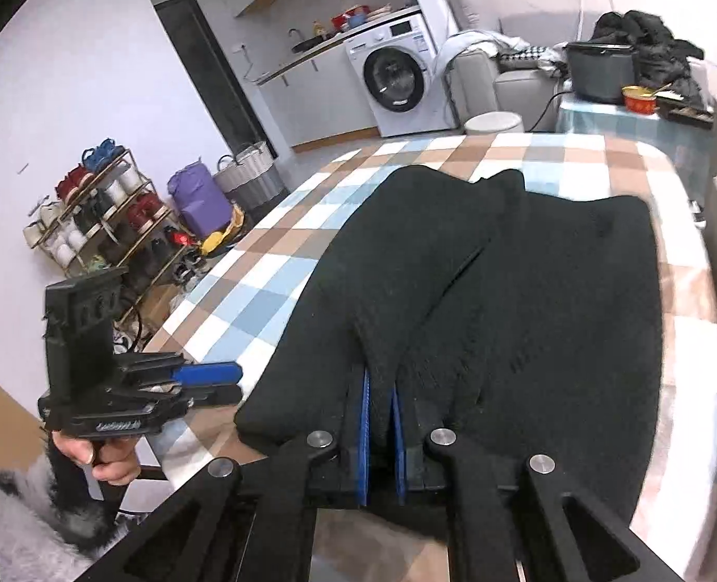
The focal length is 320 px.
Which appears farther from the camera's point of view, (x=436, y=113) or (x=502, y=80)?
(x=436, y=113)

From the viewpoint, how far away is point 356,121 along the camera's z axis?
2470 mm

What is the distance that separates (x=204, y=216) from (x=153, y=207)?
0.331 m

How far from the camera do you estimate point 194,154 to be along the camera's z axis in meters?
1.845

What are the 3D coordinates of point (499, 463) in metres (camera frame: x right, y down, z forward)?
(0.034, 0.043, 0.065)

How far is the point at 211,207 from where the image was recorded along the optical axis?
1699 mm

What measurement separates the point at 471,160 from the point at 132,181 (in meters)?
1.743

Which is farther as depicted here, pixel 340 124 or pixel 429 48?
pixel 340 124

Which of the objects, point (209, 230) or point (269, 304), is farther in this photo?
point (209, 230)

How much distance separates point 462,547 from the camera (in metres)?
0.043

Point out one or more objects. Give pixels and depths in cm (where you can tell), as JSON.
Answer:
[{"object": "small red bowl", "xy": [639, 100]}, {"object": "dark pot", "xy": [600, 71], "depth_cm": 64.0}]

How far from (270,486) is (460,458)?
4.5cm

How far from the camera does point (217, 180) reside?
1.745 metres

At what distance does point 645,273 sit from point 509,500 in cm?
24.2

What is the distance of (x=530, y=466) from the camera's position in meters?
0.060

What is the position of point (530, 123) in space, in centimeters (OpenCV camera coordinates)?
(92.2, -92.1, 138.3)

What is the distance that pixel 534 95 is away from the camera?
125.1cm

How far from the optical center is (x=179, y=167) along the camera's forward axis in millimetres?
1778
